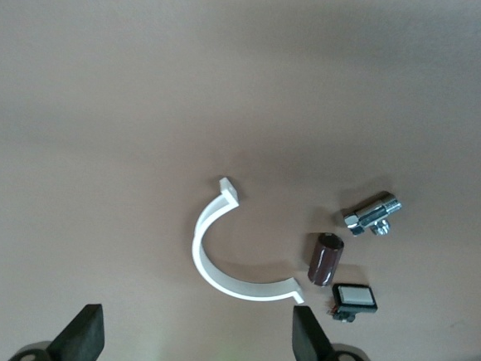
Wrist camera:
Tracing a straight line with your finger from the white curved bracket toward the metal fitting, do you move left or right? Answer: right
If you rotated the image a half turn, which side of the metal fitting would the white curved bracket be on, left or right? Answer: right
Reading the picture as a north-up map, is the metal fitting further south than the white curved bracket? Answer: no
